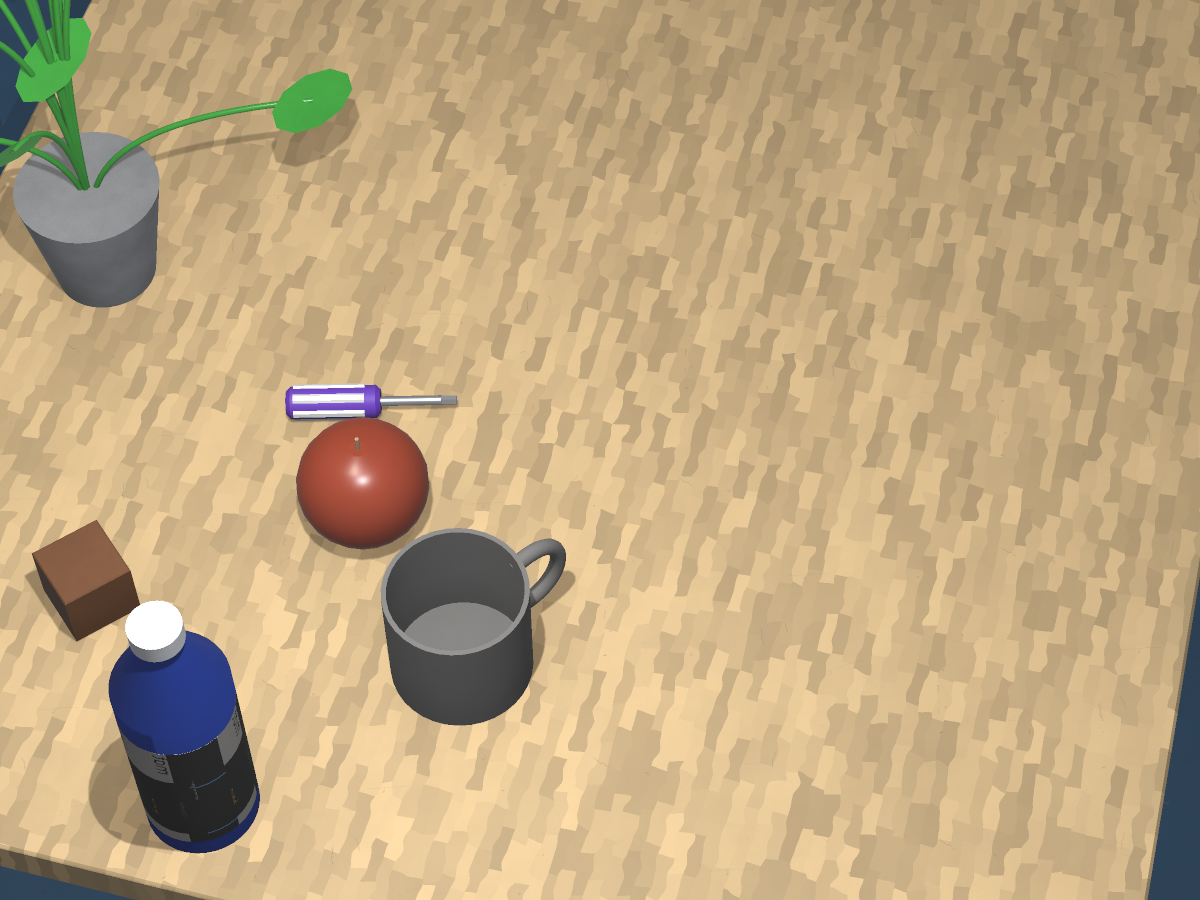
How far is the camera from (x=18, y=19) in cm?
278.3

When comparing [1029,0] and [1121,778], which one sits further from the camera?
[1029,0]

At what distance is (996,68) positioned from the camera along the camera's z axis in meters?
1.881

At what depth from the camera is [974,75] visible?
1.877m

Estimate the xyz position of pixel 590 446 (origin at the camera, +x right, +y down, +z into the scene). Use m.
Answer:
(-0.006, -0.002, 1.696)

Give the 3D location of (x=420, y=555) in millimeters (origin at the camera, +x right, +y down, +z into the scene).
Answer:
(-107, 63, 1568)

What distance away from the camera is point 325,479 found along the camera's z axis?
5.247ft

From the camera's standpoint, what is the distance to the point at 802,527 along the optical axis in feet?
5.445

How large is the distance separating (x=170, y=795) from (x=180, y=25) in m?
0.665

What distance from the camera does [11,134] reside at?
105.97 inches

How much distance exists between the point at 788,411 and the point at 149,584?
1.386 ft

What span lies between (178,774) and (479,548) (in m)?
0.232

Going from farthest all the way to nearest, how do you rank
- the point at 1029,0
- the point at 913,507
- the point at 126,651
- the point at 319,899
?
the point at 1029,0
the point at 913,507
the point at 319,899
the point at 126,651

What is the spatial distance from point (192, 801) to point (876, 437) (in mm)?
505

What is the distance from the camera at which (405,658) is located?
153.7 centimetres

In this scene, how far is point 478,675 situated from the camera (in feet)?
5.036

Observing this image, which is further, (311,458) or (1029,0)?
(1029,0)
